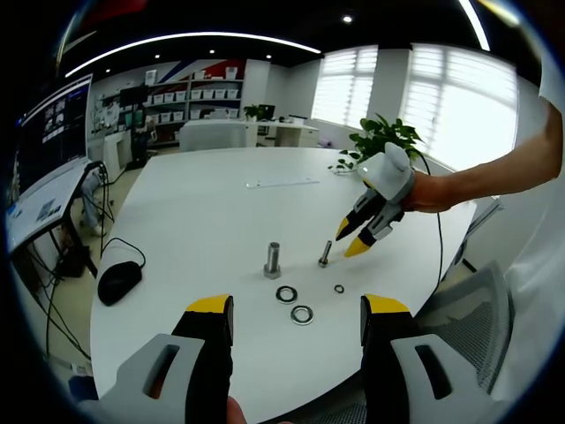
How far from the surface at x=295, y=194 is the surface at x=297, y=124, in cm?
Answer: 291.0 cm
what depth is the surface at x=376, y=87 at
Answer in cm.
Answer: 235.8 cm
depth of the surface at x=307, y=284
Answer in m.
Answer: 0.318 m
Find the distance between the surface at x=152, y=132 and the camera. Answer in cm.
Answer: 312.4 cm
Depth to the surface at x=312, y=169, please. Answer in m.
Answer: 0.896 m
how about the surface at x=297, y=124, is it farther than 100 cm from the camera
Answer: yes
